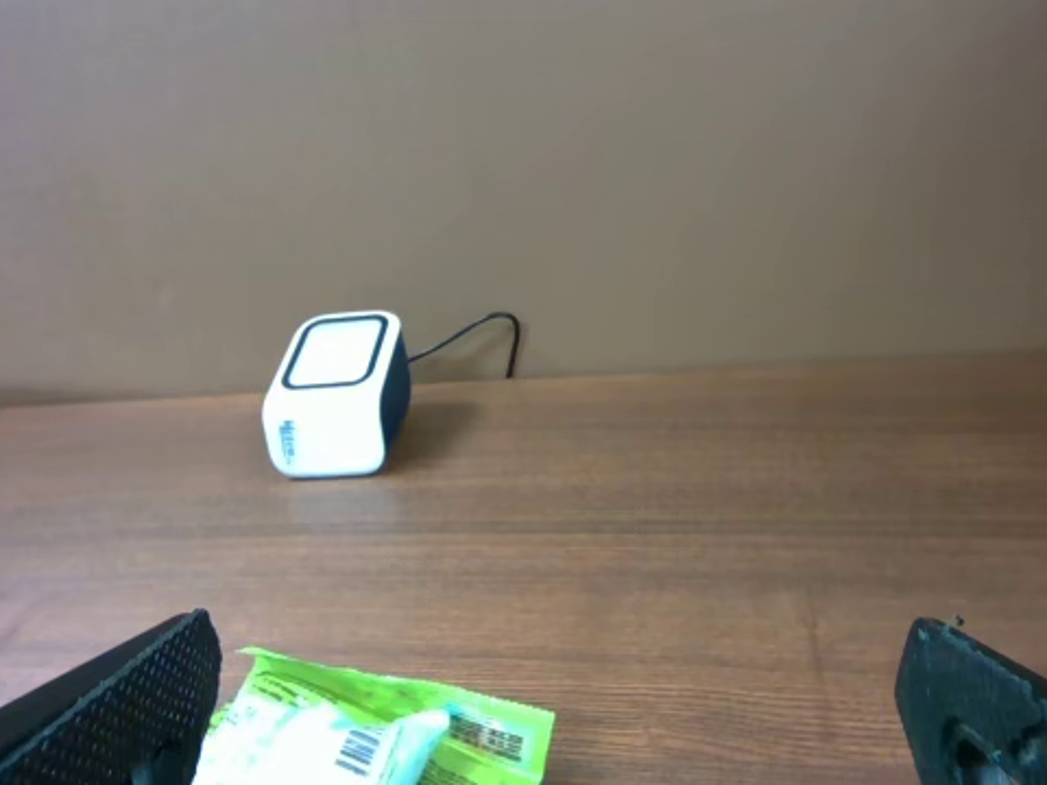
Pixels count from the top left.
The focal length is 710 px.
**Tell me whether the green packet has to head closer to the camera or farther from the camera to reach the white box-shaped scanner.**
Farther

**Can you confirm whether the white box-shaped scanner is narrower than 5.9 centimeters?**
No

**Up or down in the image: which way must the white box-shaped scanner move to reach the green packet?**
Down

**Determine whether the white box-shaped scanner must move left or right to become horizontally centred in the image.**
Right

